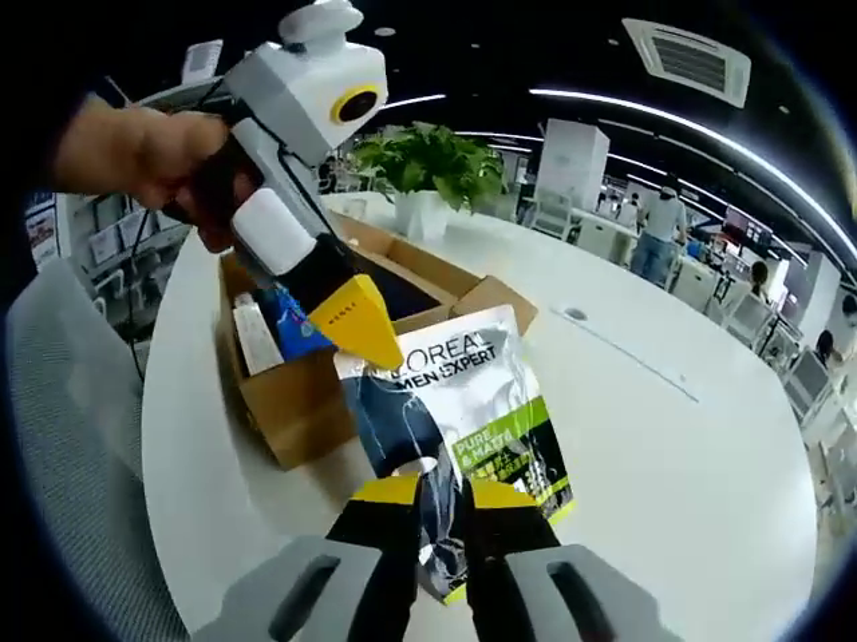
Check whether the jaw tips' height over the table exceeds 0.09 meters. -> no
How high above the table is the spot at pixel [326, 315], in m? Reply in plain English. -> It's 0.130 meters up.
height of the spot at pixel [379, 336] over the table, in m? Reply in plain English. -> Its height is 0.119 meters.
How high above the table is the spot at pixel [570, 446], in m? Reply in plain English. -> It's 0.000 meters up.
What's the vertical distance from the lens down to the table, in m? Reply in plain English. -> It's 0.186 meters up.
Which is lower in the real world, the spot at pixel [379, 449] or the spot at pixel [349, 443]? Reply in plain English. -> It's the spot at pixel [349, 443].
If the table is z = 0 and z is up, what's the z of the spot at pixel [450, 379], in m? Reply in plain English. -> Its height is 0.088 meters.
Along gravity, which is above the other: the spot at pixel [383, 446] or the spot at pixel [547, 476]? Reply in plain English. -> It's the spot at pixel [383, 446].
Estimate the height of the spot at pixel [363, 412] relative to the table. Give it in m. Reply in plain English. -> Its height is 0.086 meters.
